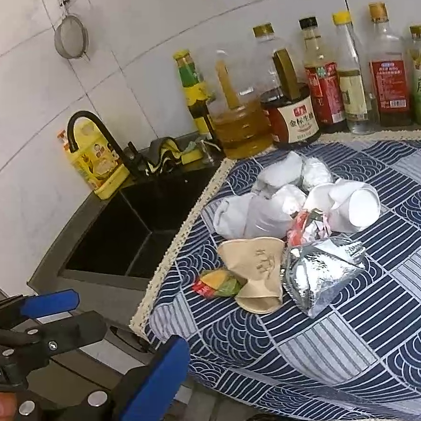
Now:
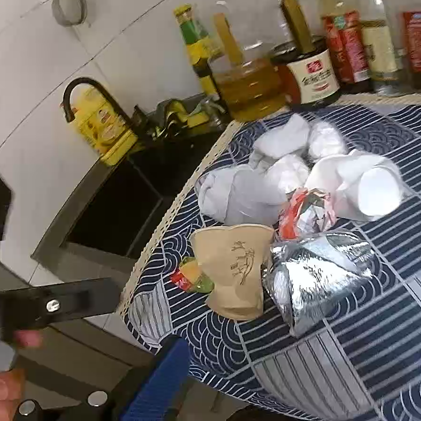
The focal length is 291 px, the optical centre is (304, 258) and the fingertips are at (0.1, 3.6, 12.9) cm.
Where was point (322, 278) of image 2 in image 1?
[331, 269]
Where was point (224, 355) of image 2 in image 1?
[250, 343]
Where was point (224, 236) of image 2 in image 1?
[247, 246]
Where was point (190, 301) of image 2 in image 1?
[212, 305]
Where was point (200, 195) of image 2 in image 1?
[213, 218]
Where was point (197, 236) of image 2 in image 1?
[223, 248]
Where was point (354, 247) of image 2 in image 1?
[351, 246]
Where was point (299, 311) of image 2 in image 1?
[316, 295]
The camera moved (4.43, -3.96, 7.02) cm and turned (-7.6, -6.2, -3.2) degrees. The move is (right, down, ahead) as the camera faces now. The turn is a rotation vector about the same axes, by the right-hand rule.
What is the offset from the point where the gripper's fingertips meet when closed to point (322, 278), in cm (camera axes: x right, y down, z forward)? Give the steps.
Same point in image 1: (331, 269)
Lens distortion: small
Without the rotation = (331, 269) rotated by (7.6, 6.2, 3.2) degrees = (364, 233)
Disparity in y = 233 - 278 = -45 px
Pixels from centre = 233 - 258 = -25 px
Depth = (focal length * move down - pixels from centre * move ahead) / disparity = (291 * (-3.96) - (-25) * 7.02) / (-45) = (-1152.36 - (-175.5)) / (-45) = -976.86 / (-45) = 21.7 cm
Right of the camera = (x - centre x) * depth / focal length = (322 - 304) * 21.7 / 291 = 1.3 cm
Down from the camera = (y - centre y) * depth / focal length = (278 - 258) * 21.7 / 291 = 1.5 cm
Offset = (right, down, depth) - fingertips = (1.3, 1.5, 21.7) - (0.1, 3.6, 12.9) = (1.2, -2.1, 8.8) cm
If I closed now, would that point be between the fingertips? no
